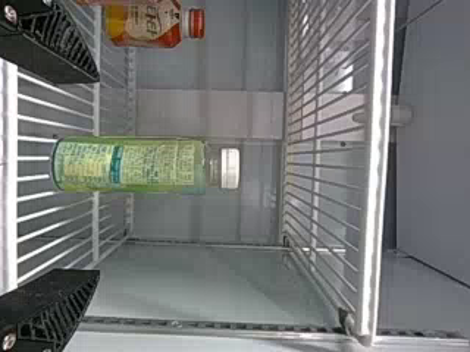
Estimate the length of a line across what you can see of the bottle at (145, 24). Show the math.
True span ~ 12.7 cm
Opposite edges: (106, 24), (204, 24)
Span in pixels = 204 - 106 = 98 px
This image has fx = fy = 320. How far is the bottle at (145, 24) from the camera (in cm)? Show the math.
Distance = focal length * true span / span in pixels = 320 * 12.7 / 98 = 41.5 cm
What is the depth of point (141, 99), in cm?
57.0
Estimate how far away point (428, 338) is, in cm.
27.1
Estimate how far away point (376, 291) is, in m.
0.238
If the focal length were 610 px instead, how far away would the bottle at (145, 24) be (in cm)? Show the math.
Distance = focal length * true span / span in pixels = 610 * 12.7 / 98 = 79.1 cm
